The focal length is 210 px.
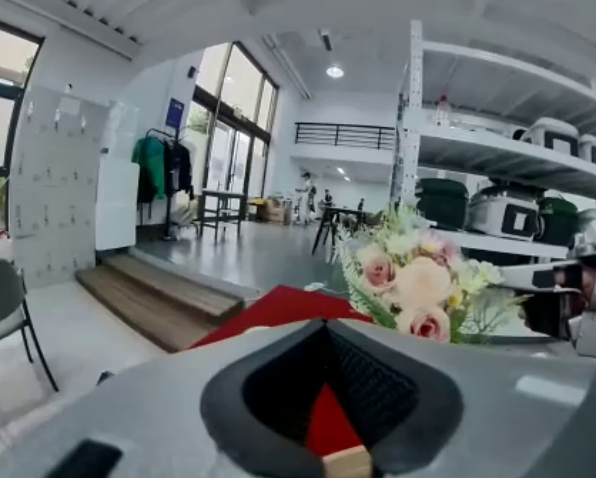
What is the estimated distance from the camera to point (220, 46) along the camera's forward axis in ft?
11.50

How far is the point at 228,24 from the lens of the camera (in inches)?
59.73

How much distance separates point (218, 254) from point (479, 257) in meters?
2.76

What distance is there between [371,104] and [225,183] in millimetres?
5111

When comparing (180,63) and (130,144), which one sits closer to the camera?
(130,144)

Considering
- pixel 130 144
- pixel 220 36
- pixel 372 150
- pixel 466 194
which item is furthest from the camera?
pixel 372 150

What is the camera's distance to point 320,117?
6.51 meters

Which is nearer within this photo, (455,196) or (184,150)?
(455,196)

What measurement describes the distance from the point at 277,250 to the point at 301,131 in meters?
5.18

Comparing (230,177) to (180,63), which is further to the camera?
(230,177)

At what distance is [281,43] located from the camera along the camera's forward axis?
4.33m

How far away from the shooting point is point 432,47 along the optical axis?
2.038 ft

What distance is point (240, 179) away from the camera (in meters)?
5.41

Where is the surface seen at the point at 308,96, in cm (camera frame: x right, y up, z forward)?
(27.9, 493.0, 651.2)

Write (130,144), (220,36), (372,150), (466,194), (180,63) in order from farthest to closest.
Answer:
(372,150) → (180,63) → (130,144) → (220,36) → (466,194)

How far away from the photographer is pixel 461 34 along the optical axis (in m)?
0.97

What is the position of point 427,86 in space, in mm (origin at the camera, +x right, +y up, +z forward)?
(743, 888, 937)

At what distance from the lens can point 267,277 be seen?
2265mm

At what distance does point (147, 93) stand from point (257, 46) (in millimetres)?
3588

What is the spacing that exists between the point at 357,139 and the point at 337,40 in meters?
3.00

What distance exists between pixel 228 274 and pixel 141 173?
1.93m

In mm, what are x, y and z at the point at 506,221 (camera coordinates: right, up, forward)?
(979, 55, 746)

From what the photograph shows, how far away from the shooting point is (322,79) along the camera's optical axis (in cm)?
583.8
